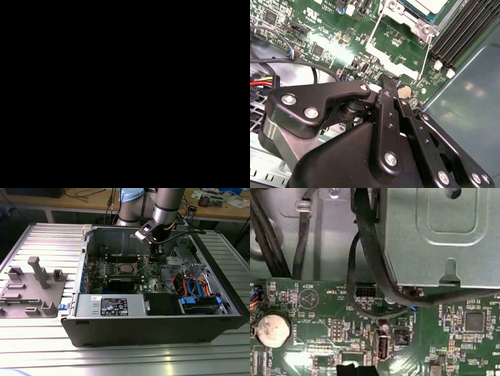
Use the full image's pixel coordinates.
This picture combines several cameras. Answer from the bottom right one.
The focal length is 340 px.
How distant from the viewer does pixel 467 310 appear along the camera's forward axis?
0.716 ft

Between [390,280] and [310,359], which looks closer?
[390,280]

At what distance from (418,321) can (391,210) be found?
10.7 centimetres

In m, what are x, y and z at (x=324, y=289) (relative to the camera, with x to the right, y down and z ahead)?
(-0.031, 0.004, 0.206)

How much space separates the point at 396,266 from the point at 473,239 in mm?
30

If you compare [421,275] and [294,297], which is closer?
[421,275]

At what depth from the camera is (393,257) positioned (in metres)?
0.125

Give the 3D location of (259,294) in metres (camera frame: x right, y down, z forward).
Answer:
(-0.065, 0.007, 0.186)

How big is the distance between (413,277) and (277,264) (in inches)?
4.48

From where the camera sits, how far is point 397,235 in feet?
0.409

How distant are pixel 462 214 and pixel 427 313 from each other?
99 mm

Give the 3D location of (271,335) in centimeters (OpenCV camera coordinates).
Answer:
(-6.2, 3.2, 20.0)

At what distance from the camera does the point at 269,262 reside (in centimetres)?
20.9

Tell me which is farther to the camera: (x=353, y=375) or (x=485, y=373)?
(x=485, y=373)

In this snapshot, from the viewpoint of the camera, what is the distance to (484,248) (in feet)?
0.424

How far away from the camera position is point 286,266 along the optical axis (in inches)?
8.41

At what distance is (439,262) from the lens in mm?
128

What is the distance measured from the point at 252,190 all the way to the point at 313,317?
8.7cm

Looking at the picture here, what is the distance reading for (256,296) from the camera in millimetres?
184

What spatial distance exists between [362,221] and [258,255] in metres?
0.108

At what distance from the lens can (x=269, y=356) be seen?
207mm
